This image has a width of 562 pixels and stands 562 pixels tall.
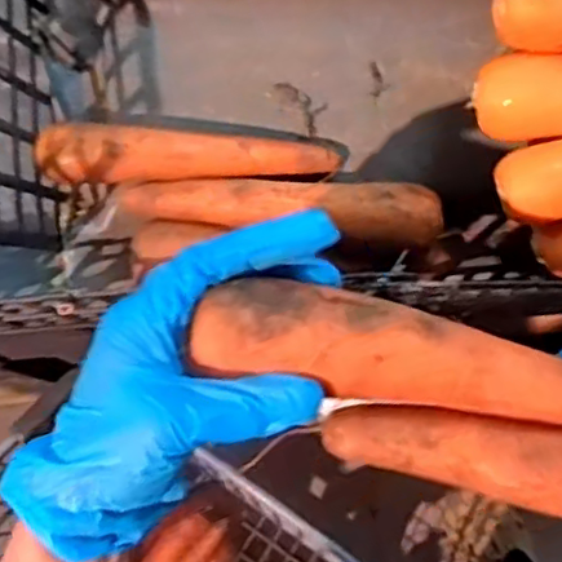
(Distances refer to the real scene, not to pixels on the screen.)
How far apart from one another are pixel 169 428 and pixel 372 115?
11.43 inches

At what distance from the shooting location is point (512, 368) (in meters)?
0.331

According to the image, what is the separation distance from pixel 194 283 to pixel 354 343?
0.231ft

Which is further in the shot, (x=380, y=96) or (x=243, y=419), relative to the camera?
(x=380, y=96)

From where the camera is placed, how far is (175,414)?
0.308 metres

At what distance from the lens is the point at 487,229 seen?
0.551 m

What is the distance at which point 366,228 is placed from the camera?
483 mm

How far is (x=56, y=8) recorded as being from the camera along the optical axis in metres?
0.499

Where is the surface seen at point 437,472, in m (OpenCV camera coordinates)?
(0.069, 0.083, 0.347)

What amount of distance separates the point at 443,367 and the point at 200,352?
0.331ft

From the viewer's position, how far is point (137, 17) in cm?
51.8

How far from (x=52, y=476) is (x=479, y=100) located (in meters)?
0.305

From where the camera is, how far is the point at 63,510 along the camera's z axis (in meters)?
0.321

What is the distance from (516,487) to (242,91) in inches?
12.10

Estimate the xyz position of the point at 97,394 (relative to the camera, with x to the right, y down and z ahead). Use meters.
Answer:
(-0.072, 0.044, 0.328)

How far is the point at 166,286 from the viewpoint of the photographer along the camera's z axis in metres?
0.328

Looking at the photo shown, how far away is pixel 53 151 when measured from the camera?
49.1 centimetres

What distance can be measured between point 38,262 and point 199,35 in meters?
0.201

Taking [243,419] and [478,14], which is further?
[478,14]

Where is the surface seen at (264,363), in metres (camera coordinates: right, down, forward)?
(-0.006, 0.032, 0.322)
